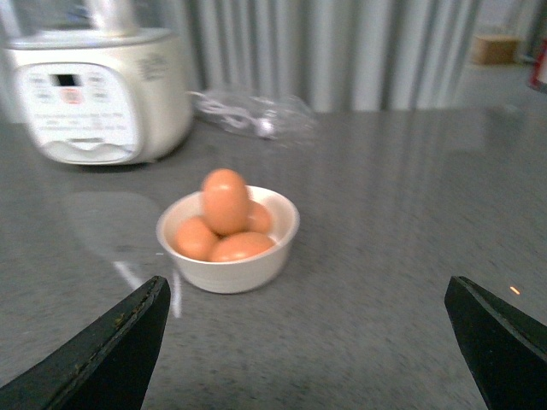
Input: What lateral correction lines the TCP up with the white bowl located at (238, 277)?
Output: 3.7 centimetres left, roughly.
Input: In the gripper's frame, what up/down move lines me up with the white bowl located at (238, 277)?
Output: Go 11.1 centimetres down.
